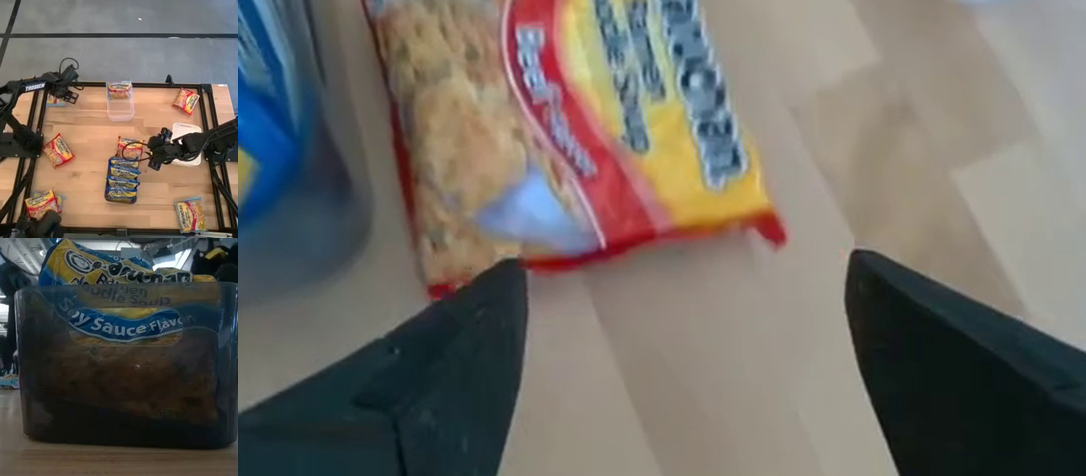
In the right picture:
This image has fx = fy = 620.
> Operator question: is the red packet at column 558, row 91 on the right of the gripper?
no
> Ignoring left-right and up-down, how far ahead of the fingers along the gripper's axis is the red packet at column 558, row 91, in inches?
3.6 inches
